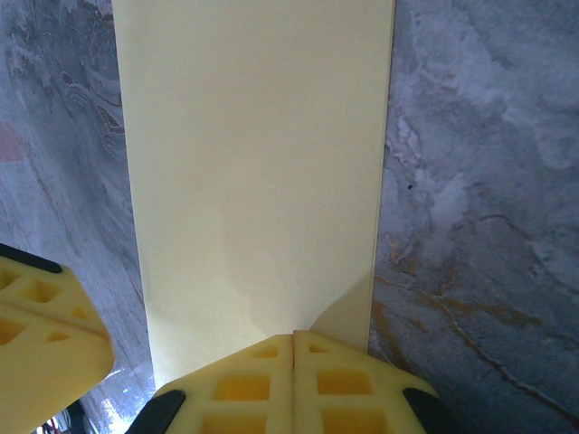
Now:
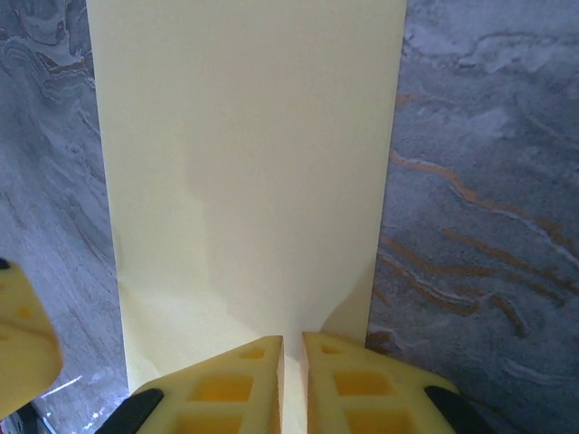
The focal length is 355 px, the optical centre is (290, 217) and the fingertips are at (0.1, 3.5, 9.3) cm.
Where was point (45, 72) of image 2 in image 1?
[106, 127]
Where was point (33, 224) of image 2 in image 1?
[88, 257]
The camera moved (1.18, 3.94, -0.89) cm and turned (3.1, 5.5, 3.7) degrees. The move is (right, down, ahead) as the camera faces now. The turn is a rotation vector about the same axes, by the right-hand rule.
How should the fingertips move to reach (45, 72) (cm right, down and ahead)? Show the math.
In image 1: (106, 127)
Lens distortion: small
Corrected for the turn = (106, 127) rotated by (-3.1, -5.5, -3.7) degrees = (58, 156)
Shift in y = 156 - 72 = 84 px
Pixels from centre = 156 - 217 = -61 px
Depth = (focal length * move down - pixels from centre * move ahead) / shift = (355 * 3.94 - (-61) * (-0.89)) / 84 = (1398.7 - 54.29) / 84 = 1344.41 / 84 = 16.0 cm
Right of the camera ≈ -11.2 cm
Down from the camera ≈ -6.7 cm
From the fingertips = (right, down, depth) - fingertips = (-11.2, -6.7, 16.0) - (0.1, 3.5, 9.3) = (-11.3, -10.2, 6.7) cm
If I closed now, would that point be between the fingertips? no
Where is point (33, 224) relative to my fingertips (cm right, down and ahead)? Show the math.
In image 1: (88, 257)
Lens distortion: small
Corrected for the turn = (88, 257) rotated by (-3.1, -5.5, -3.7) degrees = (42, 295)
Shift in y = 295 - 224 = 71 px
Pixels from centre = 295 - 217 = 78 px
Depth = (focal length * move down - pixels from centre * move ahead) / shift = (355 * 3.94 - 78 * (-0.89)) / 71 = (1398.7 - (-69.42)) / 71 = 1468.12 / 71 = 20.7 cm
Right of the camera ≈ -15.2 cm
Down from the camera ≈ 0.4 cm
From the fingertips = (right, down, depth) - fingertips = (-15.2, 0.4, 20.7) - (0.1, 3.5, 9.3) = (-15.3, -3.1, 11.4) cm
If I closed now, would that point be between the fingertips? no
